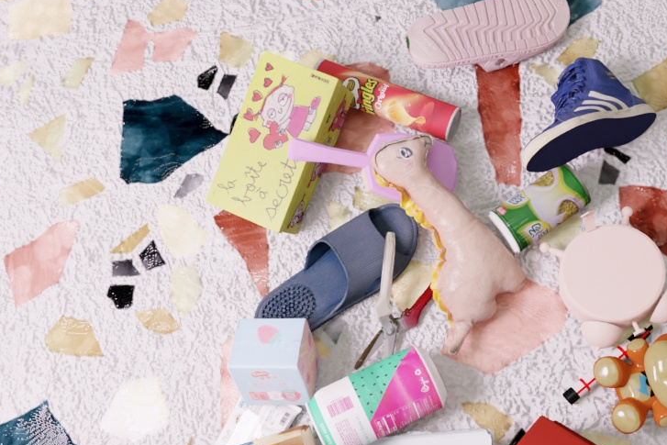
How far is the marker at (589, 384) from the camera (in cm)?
107.4
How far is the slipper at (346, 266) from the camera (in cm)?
112.3
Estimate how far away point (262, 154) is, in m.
1.109
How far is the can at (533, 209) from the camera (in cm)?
110.7
